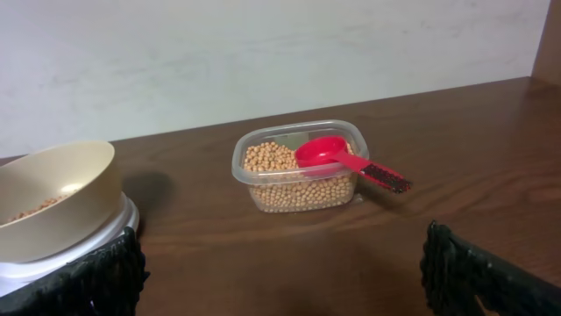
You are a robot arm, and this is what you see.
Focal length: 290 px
- Need the left-right offset of the red scoop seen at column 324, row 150 wrt the fingertips. I need it in m.
- Right: 0.056 meters.
- Looking down from my wrist, is the bowl seen at column 73, row 170 off to my left?
- Yes.
- Give me the depth of the bowl seen at column 73, row 170. I need it in m.
- Approx. 0.381 meters.
- Work out how far the plastic tub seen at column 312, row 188 is from the camera's viewpoint. I need it in m.
- Approx. 0.321 meters.
